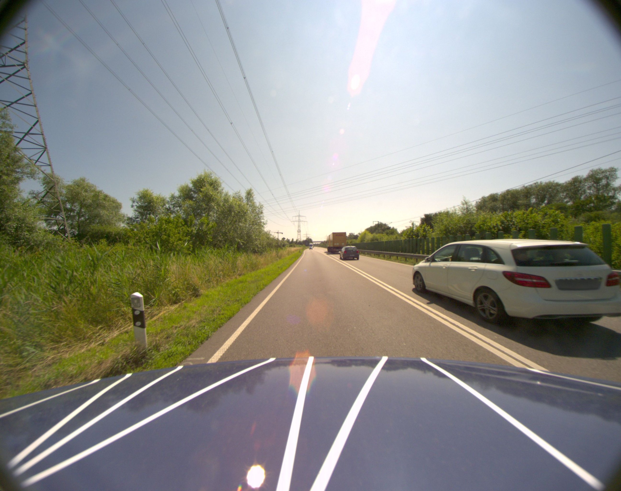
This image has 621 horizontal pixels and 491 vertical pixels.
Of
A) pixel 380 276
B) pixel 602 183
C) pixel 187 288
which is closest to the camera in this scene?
pixel 187 288

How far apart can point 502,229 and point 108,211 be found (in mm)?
48175

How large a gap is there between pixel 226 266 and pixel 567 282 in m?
11.0

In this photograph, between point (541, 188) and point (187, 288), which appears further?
point (541, 188)

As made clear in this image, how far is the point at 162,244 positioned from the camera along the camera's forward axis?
11.9 metres

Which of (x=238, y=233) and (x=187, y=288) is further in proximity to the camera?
(x=238, y=233)

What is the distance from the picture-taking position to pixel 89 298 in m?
3.83

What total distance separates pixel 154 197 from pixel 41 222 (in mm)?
8252

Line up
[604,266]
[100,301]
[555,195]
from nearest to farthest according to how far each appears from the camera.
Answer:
[604,266], [100,301], [555,195]

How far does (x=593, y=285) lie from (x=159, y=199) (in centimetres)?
1921

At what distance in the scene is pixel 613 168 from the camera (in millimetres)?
38874

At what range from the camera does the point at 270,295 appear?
7654mm

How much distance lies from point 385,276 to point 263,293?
6.56 m

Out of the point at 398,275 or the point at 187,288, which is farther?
the point at 398,275

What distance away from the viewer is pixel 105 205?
1334 inches

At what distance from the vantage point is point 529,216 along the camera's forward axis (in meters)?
11.5

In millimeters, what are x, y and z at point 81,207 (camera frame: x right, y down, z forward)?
(-34071, -5951, 32317)

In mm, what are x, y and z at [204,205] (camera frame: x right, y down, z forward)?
(-7704, -3048, 15671)

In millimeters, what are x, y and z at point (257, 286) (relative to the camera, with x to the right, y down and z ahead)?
(-2073, 1460, 8351)

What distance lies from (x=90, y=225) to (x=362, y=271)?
137 ft

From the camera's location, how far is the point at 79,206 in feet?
111

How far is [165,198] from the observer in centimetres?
1655

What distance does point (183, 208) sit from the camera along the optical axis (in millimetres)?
14957
